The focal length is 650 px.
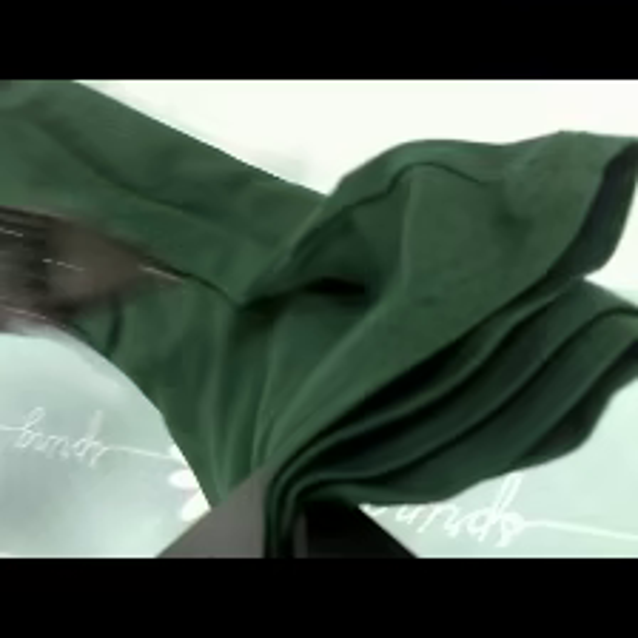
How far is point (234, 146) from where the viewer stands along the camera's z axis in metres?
0.459

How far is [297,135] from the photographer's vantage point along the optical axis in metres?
0.441

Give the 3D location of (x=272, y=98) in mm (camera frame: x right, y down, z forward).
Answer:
(-3, -177, 450)

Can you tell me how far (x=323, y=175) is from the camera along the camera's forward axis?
43.1cm

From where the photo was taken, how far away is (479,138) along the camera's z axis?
15.18 inches

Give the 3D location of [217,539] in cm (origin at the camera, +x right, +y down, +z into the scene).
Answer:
(-1.3, 3.9, 13.8)

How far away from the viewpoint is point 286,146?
44.4 cm

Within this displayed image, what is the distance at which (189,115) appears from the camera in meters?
0.473

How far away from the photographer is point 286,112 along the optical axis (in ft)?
1.462

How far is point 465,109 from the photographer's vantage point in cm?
39.1

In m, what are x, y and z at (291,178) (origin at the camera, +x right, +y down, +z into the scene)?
(0.010, -0.119, 0.441)

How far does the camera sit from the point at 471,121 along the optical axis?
0.389 metres
